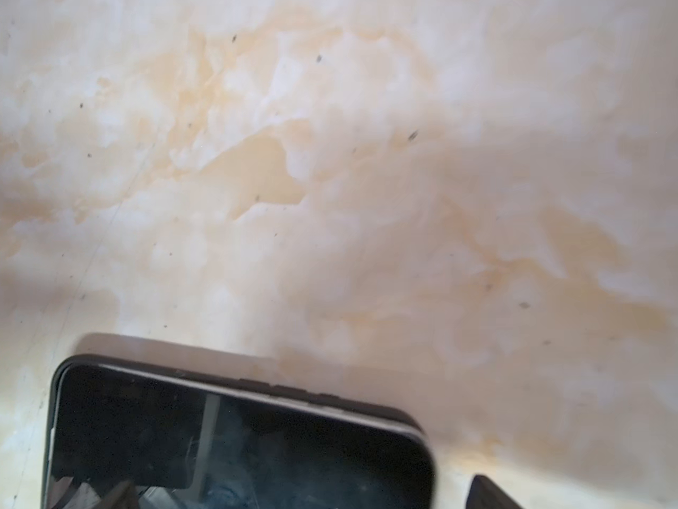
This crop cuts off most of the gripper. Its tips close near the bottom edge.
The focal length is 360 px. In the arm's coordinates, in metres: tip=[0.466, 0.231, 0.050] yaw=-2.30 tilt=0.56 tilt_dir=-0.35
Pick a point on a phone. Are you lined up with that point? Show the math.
Phone: at (283, 479)
Spot straight below the gripper: (315, 458)
Gap right in the image ≈ -0.012 m
Gap up in the image ≈ -0.009 m
Image right, in the arm's axes = (cos(yaw), sin(yaw)) = (cos(-2.30), sin(-2.30)) = (-0.666, -0.746)
Image up, in the arm's axes = (-sin(yaw), cos(yaw)) = (0.746, -0.666)
Move = gap right × image right + gap up × image up = -0.012 × (-0.666, -0.746) + (-0.009) × (0.746, -0.666) = (0.001, 0.015) m
Target = tip + move = (0.466, 0.231) + (0.001, 0.015) = (0.467, 0.246) m
Length of the move = √(0.001² + 0.015²) = 0.015 m
Lined up (within 0.02 m)? 0.015 < 0.02, so yes
